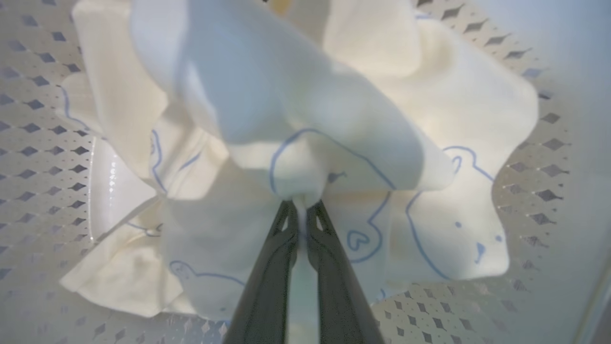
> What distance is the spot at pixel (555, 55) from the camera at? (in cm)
I'd say 13.8 centimeters.
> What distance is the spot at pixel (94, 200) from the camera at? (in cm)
I'd say 17.7 centimeters.
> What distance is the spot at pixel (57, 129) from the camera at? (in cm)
I'd say 15.5 centimeters.
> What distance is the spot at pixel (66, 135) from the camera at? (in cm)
I'd say 15.9 centimeters.
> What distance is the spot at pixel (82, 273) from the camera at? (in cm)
I'd say 15.0 centimeters.
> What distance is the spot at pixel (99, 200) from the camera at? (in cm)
I'd say 17.7 centimeters.
